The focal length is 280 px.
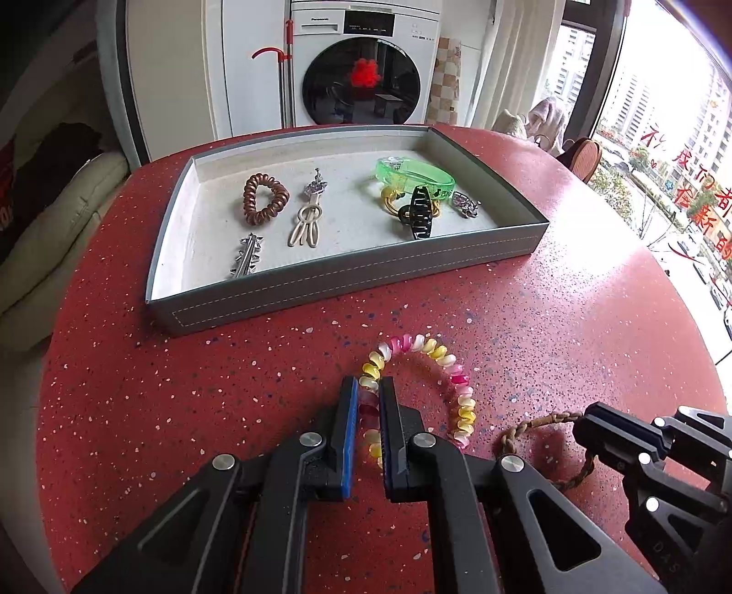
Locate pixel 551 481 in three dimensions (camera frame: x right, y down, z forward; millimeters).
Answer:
(103, 96, 113)

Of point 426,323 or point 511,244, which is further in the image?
point 511,244

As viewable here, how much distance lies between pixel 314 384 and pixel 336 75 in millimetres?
1193

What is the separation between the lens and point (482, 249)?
0.19m

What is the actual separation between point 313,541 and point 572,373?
0.19 meters

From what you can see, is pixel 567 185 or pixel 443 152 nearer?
pixel 443 152

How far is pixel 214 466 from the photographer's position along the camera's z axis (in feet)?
0.20

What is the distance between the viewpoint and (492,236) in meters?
0.18

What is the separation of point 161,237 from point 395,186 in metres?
0.19

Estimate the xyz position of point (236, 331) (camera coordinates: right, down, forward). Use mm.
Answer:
(-79, 12, 155)

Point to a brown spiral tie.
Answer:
[263,199]

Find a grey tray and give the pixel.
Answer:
[348,279]

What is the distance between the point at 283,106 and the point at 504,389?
3.424 feet

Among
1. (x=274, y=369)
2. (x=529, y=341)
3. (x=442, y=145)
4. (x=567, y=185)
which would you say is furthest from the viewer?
(x=567, y=185)

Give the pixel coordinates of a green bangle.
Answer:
(412, 172)

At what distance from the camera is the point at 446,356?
14.6cm

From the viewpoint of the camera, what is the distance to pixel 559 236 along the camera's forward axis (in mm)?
247

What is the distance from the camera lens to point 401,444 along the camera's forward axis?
0.257 feet

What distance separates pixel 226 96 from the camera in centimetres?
77.3

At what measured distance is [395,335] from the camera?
162 millimetres
